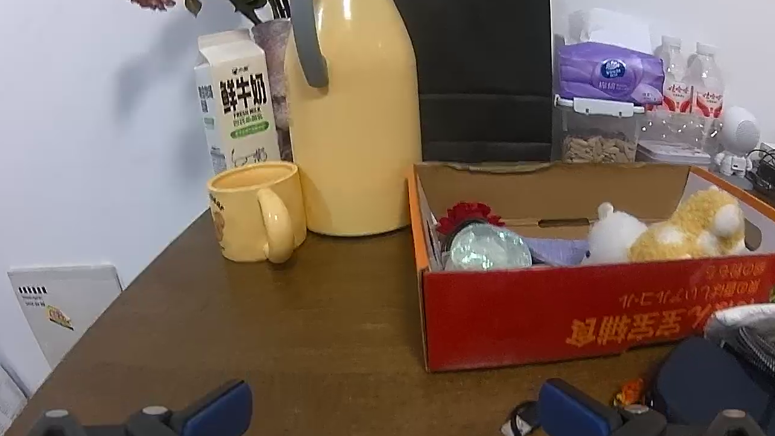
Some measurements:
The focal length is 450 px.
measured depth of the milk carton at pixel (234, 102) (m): 0.479
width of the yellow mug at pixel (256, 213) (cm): 9.4
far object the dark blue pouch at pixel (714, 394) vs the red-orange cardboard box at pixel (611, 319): red-orange cardboard box
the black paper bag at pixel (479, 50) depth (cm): 49.8
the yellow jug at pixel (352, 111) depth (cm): 40.2
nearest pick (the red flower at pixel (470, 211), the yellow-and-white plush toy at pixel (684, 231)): yellow-and-white plush toy
